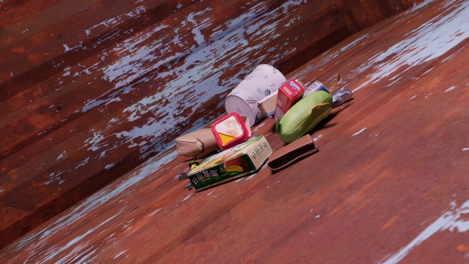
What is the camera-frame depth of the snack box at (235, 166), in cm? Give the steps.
Edges: (190, 182), (270, 147)
Real span across the view ≈ 25.1 cm
Apparent span = √((270 - 190)² + (182 - 147)²) = 87 px
Focal length ≈ 340 px
Distance = focal length · real span / apparent span = 340 · 25.1 / 87 = 98.1 cm
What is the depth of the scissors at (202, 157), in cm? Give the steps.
Edges: (182, 163), (221, 149)
Real span across the view ≈ 16.4 cm
Apparent span = √((221 - 182)² + (163 - 149)²) = 41 px
Distance = focal length · real span / apparent span = 340 · 16.4 / 41 = 136.0 cm
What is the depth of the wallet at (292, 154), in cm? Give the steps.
Edges: (268, 167), (314, 142)
Real span across the view ≈ 12.6 cm
Apparent span = √((314 - 268)² + (167 - 142)²) = 52 px
Distance = focal length · real span / apparent span = 340 · 12.6 / 52 = 82.4 cm
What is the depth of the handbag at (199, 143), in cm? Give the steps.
Edges: (177, 152), (215, 138)
Real span across the view ≈ 15.9 cm
Apparent span = √((215 - 177)² + (152 - 138)²) = 40 px
Distance = focal length · real span / apparent span = 340 · 15.9 / 40 = 135.2 cm
